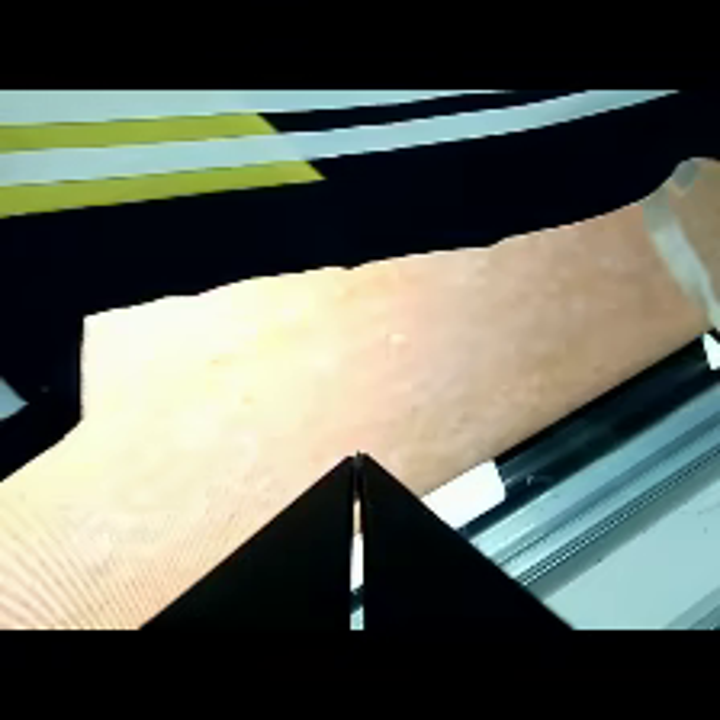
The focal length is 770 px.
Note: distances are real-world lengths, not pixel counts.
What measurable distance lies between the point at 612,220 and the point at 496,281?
6.7 cm

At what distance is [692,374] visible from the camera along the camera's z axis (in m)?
0.400

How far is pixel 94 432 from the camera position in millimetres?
276

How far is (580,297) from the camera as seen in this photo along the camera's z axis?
0.353 meters

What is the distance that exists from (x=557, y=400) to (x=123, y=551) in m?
0.205

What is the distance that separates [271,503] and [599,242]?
0.617 feet

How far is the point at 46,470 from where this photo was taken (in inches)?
10.72

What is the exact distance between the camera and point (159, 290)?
0.274 metres

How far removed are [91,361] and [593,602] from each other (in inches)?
10.69

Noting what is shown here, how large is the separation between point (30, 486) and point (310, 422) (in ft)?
0.349

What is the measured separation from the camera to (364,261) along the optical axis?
30.5 centimetres

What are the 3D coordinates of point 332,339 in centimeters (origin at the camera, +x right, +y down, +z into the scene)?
(-0.1, -1.3, 30.7)

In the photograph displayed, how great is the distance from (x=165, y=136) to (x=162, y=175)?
0.013 meters

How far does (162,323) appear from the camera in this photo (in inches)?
10.91

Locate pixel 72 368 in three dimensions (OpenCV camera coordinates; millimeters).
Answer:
(-91, -2, 267)

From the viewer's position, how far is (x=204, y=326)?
0.932ft

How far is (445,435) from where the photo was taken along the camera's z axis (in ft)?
1.111

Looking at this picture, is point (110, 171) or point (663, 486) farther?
point (663, 486)

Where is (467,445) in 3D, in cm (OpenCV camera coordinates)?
(5.9, 3.2, 34.5)

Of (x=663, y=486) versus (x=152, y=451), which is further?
(x=663, y=486)
